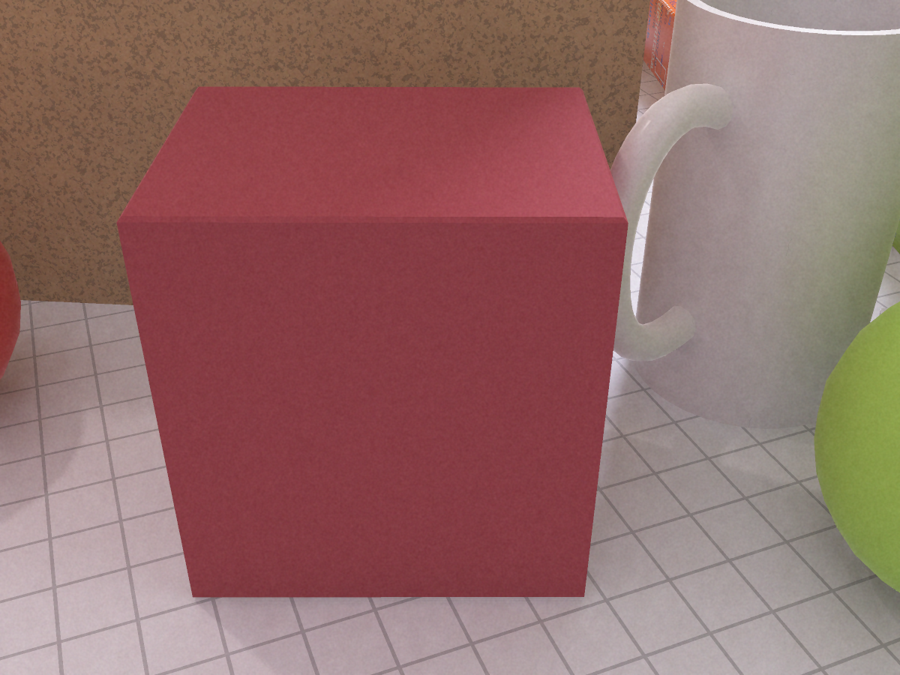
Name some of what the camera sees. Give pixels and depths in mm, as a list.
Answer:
- box (379, 337): 184 mm

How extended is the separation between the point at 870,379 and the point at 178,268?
0.456 ft

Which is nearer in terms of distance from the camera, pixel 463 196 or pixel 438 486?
pixel 463 196

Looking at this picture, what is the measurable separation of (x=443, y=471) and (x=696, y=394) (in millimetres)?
103

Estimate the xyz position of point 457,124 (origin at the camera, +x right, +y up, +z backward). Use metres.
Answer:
(0.002, 0.045, -0.207)

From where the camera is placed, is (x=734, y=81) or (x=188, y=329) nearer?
(x=188, y=329)

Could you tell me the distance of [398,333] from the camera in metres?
0.184

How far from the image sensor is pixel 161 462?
263 mm

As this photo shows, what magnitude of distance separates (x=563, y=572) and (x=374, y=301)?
8.1 centimetres

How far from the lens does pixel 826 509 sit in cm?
24.9

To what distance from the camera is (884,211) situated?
24.5 cm

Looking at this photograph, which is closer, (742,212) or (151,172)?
(151,172)

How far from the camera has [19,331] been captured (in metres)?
0.274

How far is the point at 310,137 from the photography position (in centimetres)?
20.1

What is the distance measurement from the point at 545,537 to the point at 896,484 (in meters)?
0.071

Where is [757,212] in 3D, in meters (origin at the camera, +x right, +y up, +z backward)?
(0.075, 0.031, -0.242)

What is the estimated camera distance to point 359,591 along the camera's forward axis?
0.222 metres

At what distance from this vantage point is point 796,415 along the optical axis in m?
0.275
